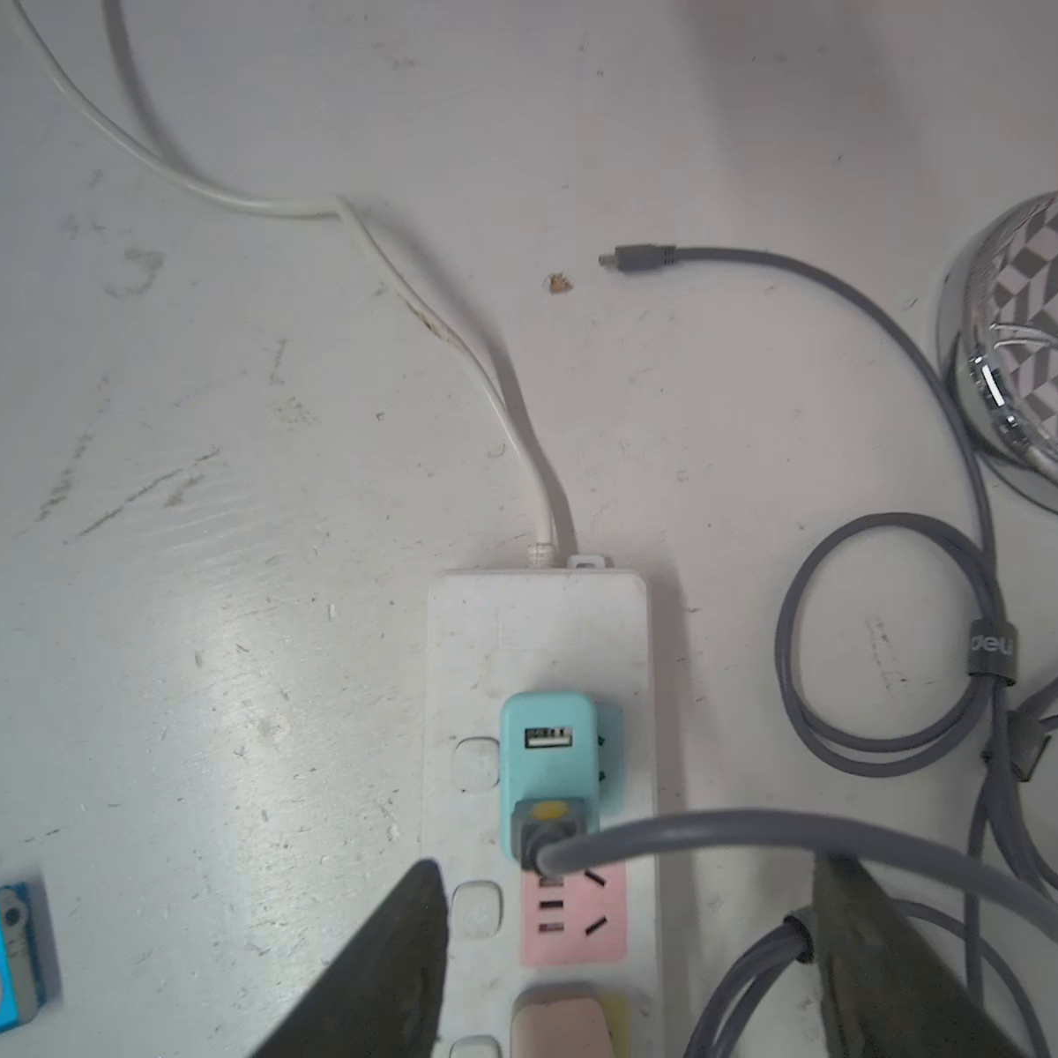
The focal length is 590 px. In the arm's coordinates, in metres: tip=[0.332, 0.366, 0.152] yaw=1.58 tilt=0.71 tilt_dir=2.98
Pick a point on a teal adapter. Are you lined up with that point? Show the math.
Teal adapter: pixel (549, 759)
Going straight down, the gripper lands at: (548, 805)
Offset right in the image ≈ 0.000 m
Offset up in the image ≈ 0.011 m
Image right, in the arm's axes = (cos(yaw), sin(yaw)) = (cos(1.58), sin(1.58)) = (-0.009, 1.000)
Image up, in the arm's axes = (-sin(yaw), cos(yaw)) = (-1.000, -0.009)
Move = offset right × image right + offset up × image up = 0.000 × (-0.009, 1.000) + 0.011 × (-1.000, -0.009) = (-0.011, 0.000) m
Goal = tip + move = (0.332, 0.366) + (-0.011, 0.000) = (0.321, 0.366) m
Distance to move = √((-0.011)² + 0.000²) = 0.011 m
Lined up (within 0.02 m)? 0.011 < 0.02, so yes
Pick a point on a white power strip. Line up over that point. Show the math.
White power strip: pixel (537, 623)
Going straight down, the gripper lands at: (548, 805)
Offset right in the image ≈ -0.003 m
Offset up in the image ≈ 0.051 m
Image right, in the arm's axes = (cos(yaw), sin(yaw)) = (cos(1.58), sin(1.58)) = (-0.009, 1.000)
Image up, in the arm's axes = (-sin(yaw), cos(yaw)) = (-1.000, -0.009)
Move = offset right × image right + offset up × image up = -0.003 × (-0.009, 1.000) + 0.051 × (-1.000, -0.009) = (-0.051, -0.003) m
Goal = tip + move = (0.332, 0.366) + (-0.051, -0.003) = (0.281, 0.363) m
Distance to move = √((-0.051)² + (-0.003)²) = 0.051 m
Lined up before moving (within 0.02 m)? 0.051 ≥ 0.02, so no
